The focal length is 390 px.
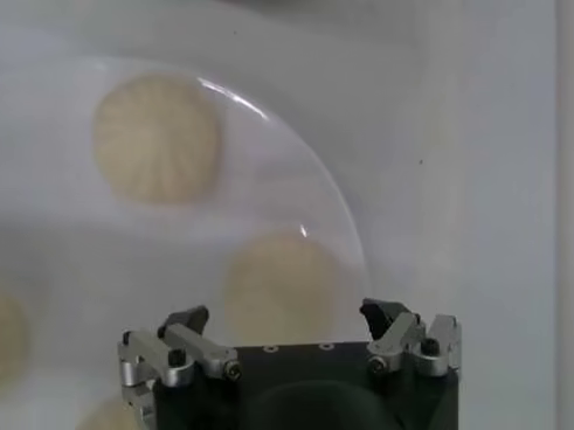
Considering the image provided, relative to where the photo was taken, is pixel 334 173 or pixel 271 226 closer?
pixel 271 226

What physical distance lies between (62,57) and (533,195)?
424 millimetres

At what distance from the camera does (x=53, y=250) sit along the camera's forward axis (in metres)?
0.231

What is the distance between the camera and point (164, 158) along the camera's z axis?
0.257 m

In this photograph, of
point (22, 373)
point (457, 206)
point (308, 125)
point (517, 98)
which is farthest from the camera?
point (517, 98)

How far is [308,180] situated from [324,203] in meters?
0.021

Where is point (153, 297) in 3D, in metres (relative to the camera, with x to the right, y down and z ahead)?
(-0.088, 0.054, 0.249)

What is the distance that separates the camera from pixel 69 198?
0.778ft

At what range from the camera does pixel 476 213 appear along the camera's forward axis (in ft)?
1.181

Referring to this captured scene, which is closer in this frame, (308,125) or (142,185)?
(142,185)

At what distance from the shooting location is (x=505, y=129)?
0.388 m

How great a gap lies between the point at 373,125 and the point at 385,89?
0.038m

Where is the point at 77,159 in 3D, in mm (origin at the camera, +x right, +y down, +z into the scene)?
(-134, -36, 239)

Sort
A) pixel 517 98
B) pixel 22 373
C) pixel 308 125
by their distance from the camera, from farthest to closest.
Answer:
pixel 517 98
pixel 308 125
pixel 22 373

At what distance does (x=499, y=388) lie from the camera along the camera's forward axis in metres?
0.341

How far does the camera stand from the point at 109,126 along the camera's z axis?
0.798ft

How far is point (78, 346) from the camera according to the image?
0.230 metres

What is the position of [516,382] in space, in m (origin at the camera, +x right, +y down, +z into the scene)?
(0.203, 0.149, 0.348)

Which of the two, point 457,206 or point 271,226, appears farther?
point 457,206

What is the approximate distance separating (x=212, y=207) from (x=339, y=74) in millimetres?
162

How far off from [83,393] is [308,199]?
0.643ft

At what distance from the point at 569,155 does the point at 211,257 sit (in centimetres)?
37.1

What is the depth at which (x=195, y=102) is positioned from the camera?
0.260 meters
